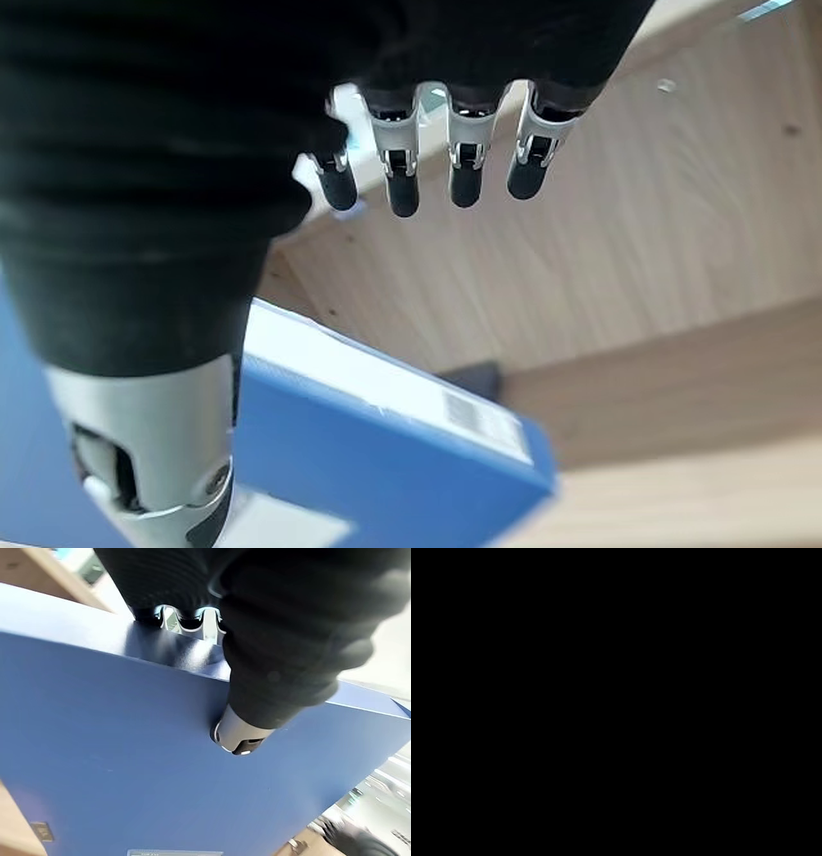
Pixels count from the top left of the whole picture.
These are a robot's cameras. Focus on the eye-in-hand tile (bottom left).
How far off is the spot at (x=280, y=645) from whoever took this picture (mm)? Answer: Roughly 50 mm from the viewpoint.
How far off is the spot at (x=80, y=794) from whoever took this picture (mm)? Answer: Roughly 141 mm from the viewpoint.
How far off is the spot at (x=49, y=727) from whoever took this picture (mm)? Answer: Roughly 96 mm from the viewpoint.
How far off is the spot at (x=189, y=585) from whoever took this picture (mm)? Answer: Roughly 65 mm from the viewpoint.
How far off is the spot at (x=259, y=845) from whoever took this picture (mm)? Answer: Roughly 255 mm from the viewpoint.
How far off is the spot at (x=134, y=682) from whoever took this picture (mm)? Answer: Roughly 88 mm from the viewpoint.
